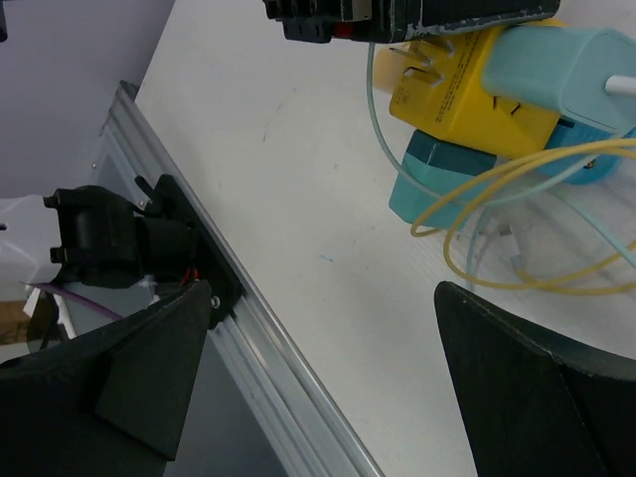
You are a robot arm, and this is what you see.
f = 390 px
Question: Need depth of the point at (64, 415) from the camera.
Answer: Around 6.7 centimetres.

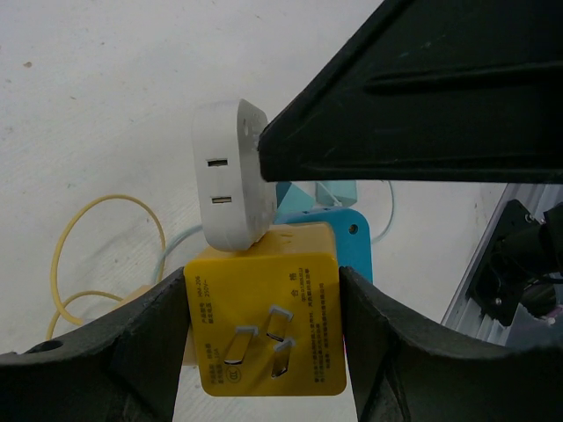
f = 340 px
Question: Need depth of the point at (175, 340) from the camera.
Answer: Around 11.5 centimetres.

